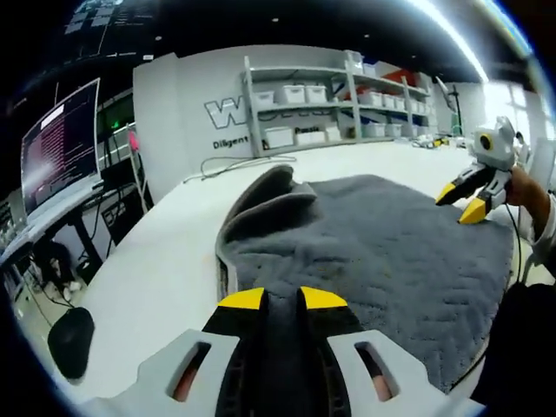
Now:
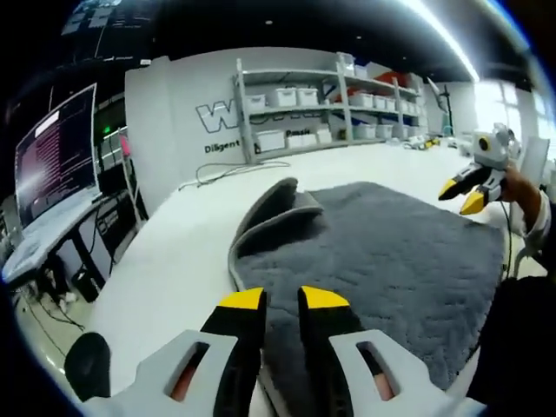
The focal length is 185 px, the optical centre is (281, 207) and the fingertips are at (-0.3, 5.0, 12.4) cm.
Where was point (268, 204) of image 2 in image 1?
[259, 190]
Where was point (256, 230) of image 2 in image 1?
[246, 215]
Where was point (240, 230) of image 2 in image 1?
[230, 215]
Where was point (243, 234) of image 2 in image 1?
[233, 218]
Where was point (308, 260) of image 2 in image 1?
[300, 247]
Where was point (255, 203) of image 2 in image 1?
[247, 187]
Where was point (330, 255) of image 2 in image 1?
[322, 243]
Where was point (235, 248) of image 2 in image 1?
[224, 233]
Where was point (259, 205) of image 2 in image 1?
[250, 190]
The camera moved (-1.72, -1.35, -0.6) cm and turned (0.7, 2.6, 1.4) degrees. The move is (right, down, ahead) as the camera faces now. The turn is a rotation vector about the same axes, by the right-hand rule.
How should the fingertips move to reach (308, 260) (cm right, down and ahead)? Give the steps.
Same point in image 1: (300, 247)
Lens distortion: too large to triangulate
Estimated depth ≈ 18.6 cm
Right of the camera ≈ 2.9 cm
Down from the camera ≈ 5.5 cm
From the fingertips = (right, down, depth) − fingertips = (2.9, 5.5, 18.6) − (-0.3, 5.0, 12.4) = (3.2, 0.5, 6.2) cm
Between the fingers? no
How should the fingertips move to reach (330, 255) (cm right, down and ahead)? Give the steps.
Same point in image 1: (322, 243)
Lens distortion: small
Without the rotation = (322, 243) rotated by (-0.7, -2.6, -1.4) degrees = (314, 244)
Disparity in x = 314 − 330 = -16 px
Pixels from centre = 314 − 281 = 33 px
Depth = (focal length × move right − pixels from centre × move ahead) / disparity = (185 × (-1.72) − 33 × (-0.6)) / (-16) = (-318.2 − (-19.8)) / (-16) = -298.4 / (-16) = 18.6 cm
Right of the camera ≈ 5.2 cm
Down from the camera ≈ 5.1 cm
From the fingertips = (right, down, depth) − fingertips = (5.2, 5.1, 18.6) − (-0.3, 5.0, 12.4) = (5.5, 0.1, 6.2) cm
Between the fingers? no
